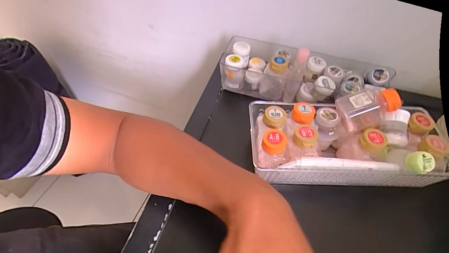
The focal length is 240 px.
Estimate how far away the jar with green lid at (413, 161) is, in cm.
29.8
